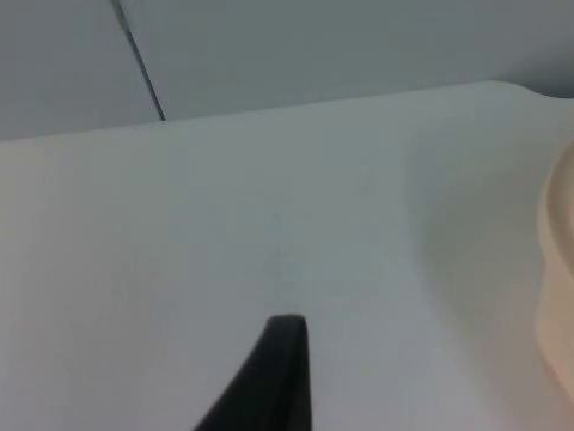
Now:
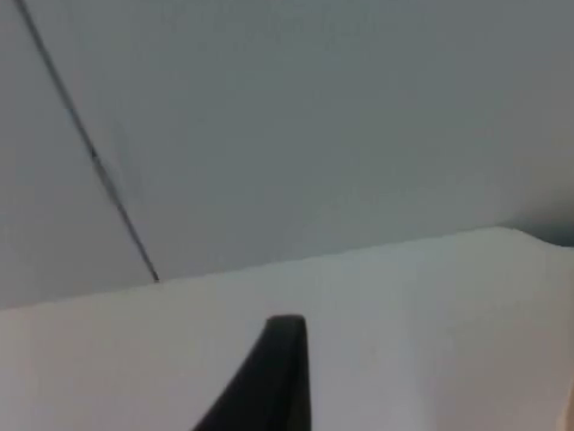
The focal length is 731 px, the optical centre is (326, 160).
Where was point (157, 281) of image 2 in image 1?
[163, 120]
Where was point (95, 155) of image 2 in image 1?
out of view
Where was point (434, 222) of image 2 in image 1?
[433, 71]
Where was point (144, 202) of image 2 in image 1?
[152, 31]
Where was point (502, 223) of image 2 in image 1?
[498, 76]
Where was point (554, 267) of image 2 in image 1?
[546, 115]
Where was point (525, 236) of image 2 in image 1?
[520, 88]
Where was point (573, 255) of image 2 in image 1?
[565, 105]
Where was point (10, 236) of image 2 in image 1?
[23, 62]
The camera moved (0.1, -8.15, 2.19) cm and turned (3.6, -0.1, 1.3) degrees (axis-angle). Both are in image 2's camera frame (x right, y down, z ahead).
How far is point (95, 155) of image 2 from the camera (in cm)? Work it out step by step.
Same point in image 1: out of view, so can't triangulate
Depth ≈ 44.8 cm
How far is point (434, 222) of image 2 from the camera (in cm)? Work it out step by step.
Same point in image 1: (433, 71)
Lens distortion: small
With the camera's turn undone = (433, 71) rotated by (-3.6, 0.1, -1.3) degrees = (432, 115)
Disparity in y = 115 - 222 = -107 px
Pixels from centre = 115 - 160 = -45 px
Depth = (focal length × move down - pixels from centre × move ahead) / disparity = (731 × (-8.15) - (-45) × 2.19) / (-107) = (-5957.65 - (-98.55)) / (-107) = -5859.1 / (-107) = 54.8 cm
